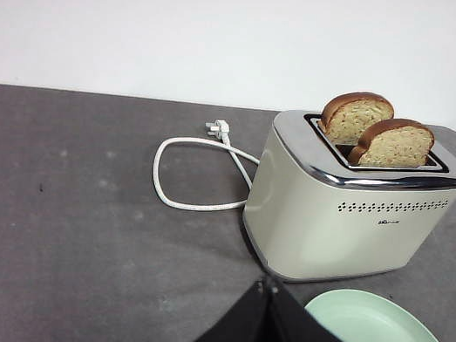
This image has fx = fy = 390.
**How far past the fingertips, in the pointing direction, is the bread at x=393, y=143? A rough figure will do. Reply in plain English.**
The axial distance from the jaws to the bread at x=393, y=143 is 33 centimetres.

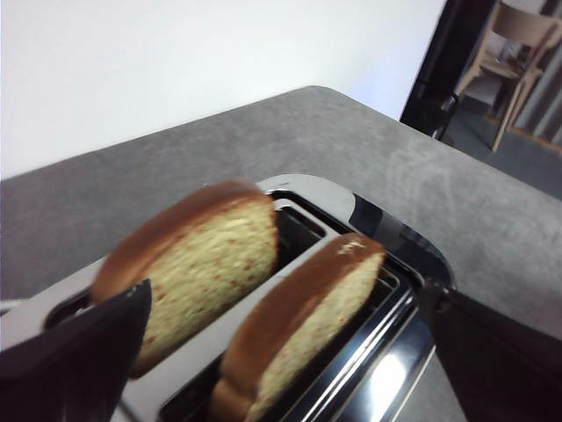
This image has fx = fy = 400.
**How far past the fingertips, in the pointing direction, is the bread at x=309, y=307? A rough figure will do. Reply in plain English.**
The axial distance from the jaws to the bread at x=309, y=307 is 2 centimetres.

